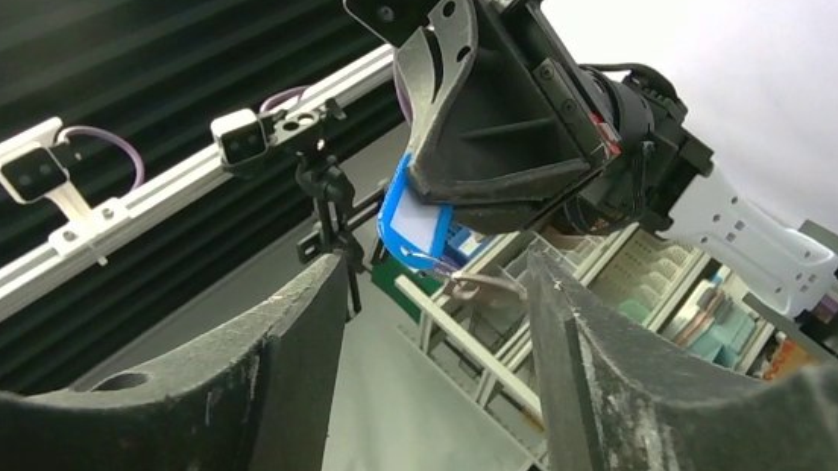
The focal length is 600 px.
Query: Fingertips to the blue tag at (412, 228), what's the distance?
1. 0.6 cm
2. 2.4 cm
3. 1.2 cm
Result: 2
